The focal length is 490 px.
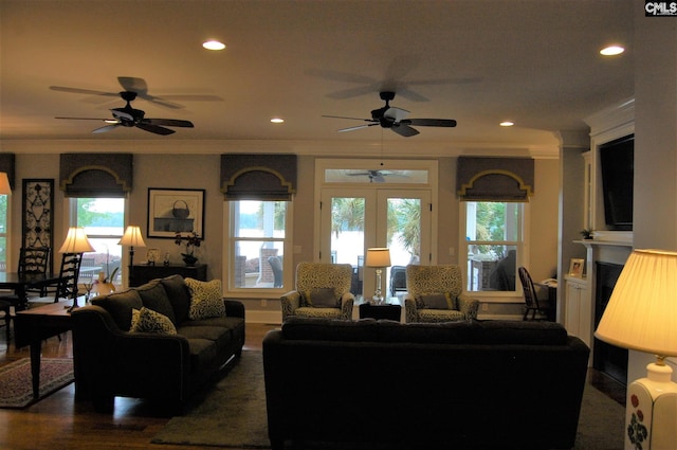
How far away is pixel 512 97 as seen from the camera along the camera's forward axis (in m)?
4.48

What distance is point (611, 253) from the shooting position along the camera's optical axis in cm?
482

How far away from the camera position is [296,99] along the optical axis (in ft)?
15.3

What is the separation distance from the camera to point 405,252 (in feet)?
24.0

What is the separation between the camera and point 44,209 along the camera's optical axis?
24.5 ft

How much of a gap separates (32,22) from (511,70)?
3.24m

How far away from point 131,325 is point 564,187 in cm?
489

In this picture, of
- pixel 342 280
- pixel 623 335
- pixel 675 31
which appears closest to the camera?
pixel 623 335

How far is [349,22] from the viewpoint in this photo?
2.86 meters

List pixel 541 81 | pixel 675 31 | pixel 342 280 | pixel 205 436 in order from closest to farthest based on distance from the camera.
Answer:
1. pixel 675 31
2. pixel 205 436
3. pixel 541 81
4. pixel 342 280

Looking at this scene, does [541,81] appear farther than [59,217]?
No

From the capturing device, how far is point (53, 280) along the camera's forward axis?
5.95m

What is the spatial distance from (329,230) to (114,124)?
3480 millimetres

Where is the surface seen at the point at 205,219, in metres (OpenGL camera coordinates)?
(-2.00, 0.08, -7.35)

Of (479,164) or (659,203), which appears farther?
(479,164)

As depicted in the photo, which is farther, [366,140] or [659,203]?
[366,140]

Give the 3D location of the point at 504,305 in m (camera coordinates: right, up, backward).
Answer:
(2.48, -1.21, -7.30)

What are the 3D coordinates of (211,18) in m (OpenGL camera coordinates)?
(-0.74, 1.19, -2.82)

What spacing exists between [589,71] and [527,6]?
1.39 m

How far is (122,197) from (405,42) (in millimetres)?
5705

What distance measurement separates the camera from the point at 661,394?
1.78m

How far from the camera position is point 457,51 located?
329cm

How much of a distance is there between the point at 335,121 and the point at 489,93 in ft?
6.45
